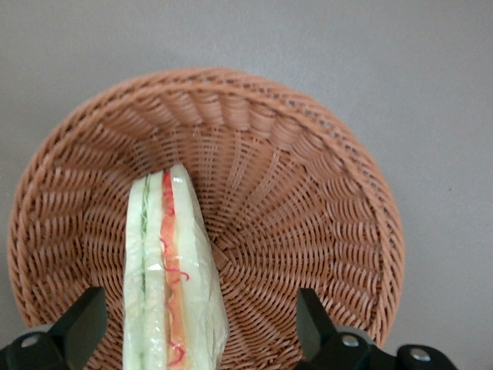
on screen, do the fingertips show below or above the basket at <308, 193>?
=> below
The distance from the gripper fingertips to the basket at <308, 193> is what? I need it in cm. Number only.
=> 13.7
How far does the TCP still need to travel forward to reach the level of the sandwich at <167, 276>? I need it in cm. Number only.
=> 3.8
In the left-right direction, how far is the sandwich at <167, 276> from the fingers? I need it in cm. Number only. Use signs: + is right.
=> -2.5
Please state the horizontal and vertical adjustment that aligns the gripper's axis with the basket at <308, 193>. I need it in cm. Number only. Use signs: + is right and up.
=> [7.9, 3.1]
